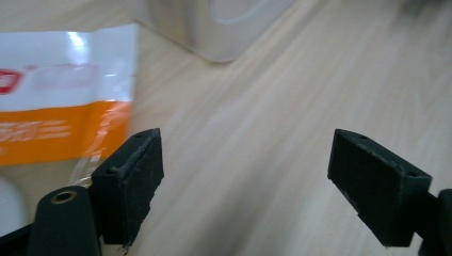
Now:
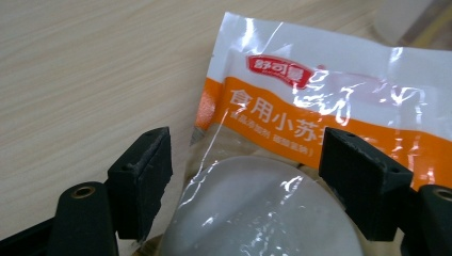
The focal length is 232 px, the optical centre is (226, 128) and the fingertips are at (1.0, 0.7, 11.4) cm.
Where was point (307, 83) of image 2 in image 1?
[15, 86]
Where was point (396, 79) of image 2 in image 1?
[92, 60]
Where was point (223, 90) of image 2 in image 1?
out of view
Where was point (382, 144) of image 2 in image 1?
[70, 122]
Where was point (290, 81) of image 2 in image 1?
out of view
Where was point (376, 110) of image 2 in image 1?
[70, 93]
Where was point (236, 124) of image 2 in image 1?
out of view
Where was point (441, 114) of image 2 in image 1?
[121, 80]
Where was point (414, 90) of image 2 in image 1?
[103, 65]
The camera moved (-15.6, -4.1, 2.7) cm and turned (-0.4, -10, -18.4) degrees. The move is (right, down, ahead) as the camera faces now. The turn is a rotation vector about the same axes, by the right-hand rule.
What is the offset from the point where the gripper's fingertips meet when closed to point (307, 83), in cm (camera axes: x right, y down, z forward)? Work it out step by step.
Match in image 1: (15, 86)
Lens distortion: small
Corrected for the turn = (15, 86) rotated by (0.4, 10, 18.4) degrees = (99, 38)
Disparity in x = 99 - 307 = -208 px
Pixels from centre = 99 - 226 = -127 px
Depth = (focal length * move right - pixels from centre * move ahead) / disparity = (232 * (-15.6) - (-127) * 2.7) / (-208) = (-3619.2 - (-342.9)) / (-208) = -3276.3 / (-208) = 15.8 cm
Right of the camera = (x - centre x) * depth / focal length = (307 - 226) * 15.8 / 232 = 5.5 cm
Down from the camera = (y - centre y) * depth / focal length = (83 - 128) * 15.8 / 232 = -3.1 cm
Offset = (right, down, depth) - fingertips = (5.5, -3.1, 15.8) - (1.0, 0.7, 11.4) = (4.5, -3.8, 4.4) cm
Would closing now pinch that exact spot? no
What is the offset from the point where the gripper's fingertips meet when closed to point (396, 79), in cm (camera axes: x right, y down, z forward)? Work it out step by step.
Match in image 1: (92, 60)
Lens distortion: small
Corrected for the turn = (92, 60) rotated by (0.4, 10, 18.4) degrees = (166, 33)
Disparity in x = 166 - 396 = -230 px
Pixels from centre = 166 - 226 = -60 px
Depth = (focal length * move right - pixels from centre * move ahead) / disparity = (232 * (-15.6) - (-60) * 2.7) / (-230) = (-3619.2 - (-162)) / (-230) = -3457.2 / (-230) = 15.0 cm
Right of the camera = (x - centre x) * depth / focal length = (396 - 226) * 15.0 / 232 = 11.0 cm
Down from the camera = (y - centre y) * depth / focal length = (79 - 128) * 15.0 / 232 = -3.2 cm
Offset = (right, down, depth) - fingertips = (11.0, -3.2, 15.0) - (1.0, 0.7, 11.4) = (10.0, -3.9, 3.6) cm
Would closing now pinch that exact spot? no
